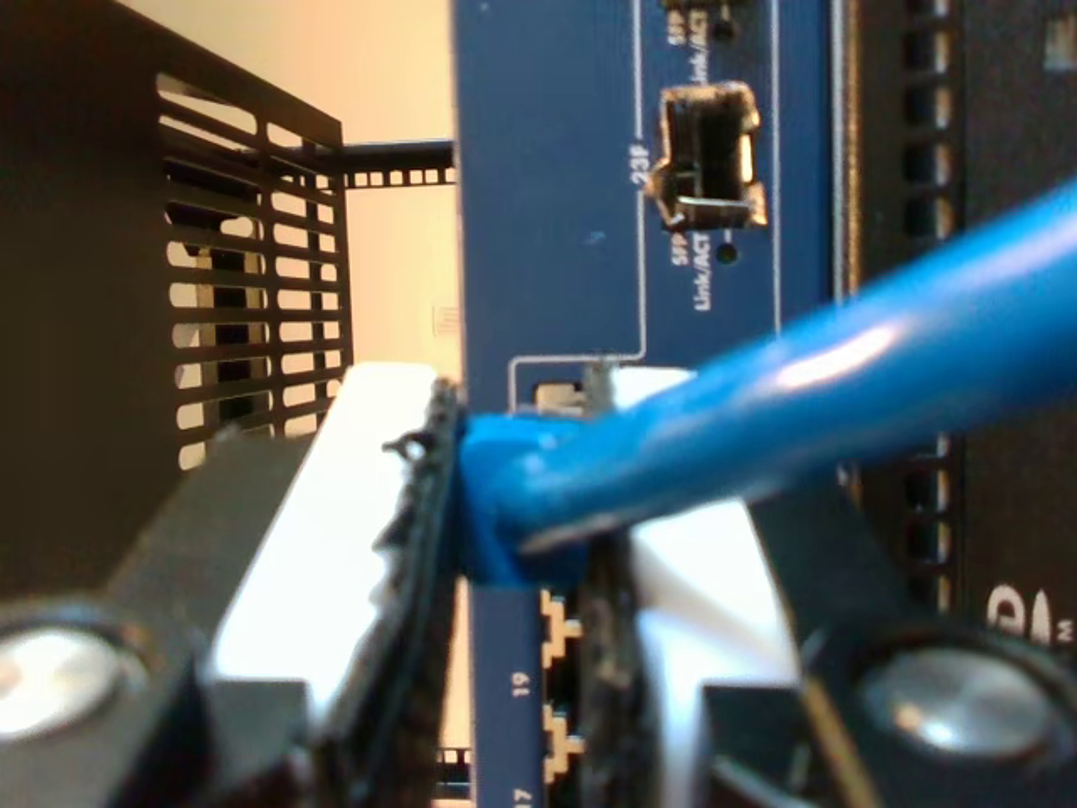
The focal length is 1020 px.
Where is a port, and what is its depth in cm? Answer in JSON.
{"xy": [704, 186], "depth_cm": 11.7}
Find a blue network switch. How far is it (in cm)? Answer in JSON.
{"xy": [578, 276], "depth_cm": 12.0}
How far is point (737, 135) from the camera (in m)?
0.116
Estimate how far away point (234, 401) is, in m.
0.394
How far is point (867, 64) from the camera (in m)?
0.104
